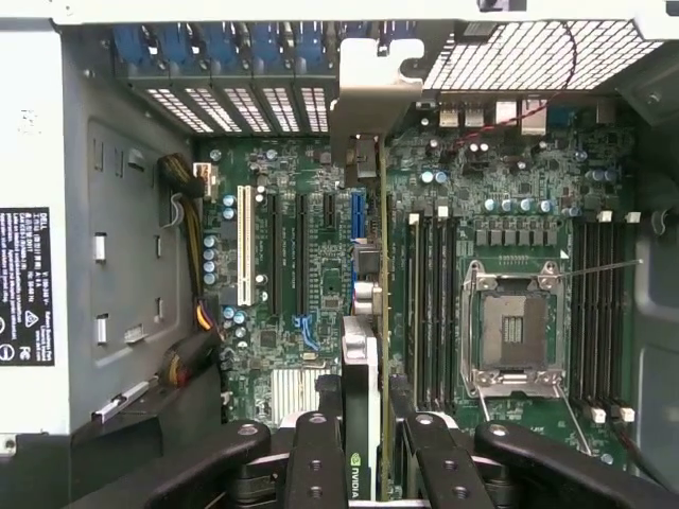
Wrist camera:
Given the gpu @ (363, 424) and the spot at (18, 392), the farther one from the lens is the spot at (18, 392).
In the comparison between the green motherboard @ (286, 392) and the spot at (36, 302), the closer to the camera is the spot at (36, 302).
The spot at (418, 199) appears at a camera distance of thirty-one centimetres.
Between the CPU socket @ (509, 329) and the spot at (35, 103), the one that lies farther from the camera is the CPU socket @ (509, 329).
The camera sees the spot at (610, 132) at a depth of thirty-one centimetres.
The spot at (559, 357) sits thirty-one centimetres from the camera.
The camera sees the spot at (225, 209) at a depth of thirty-one centimetres.
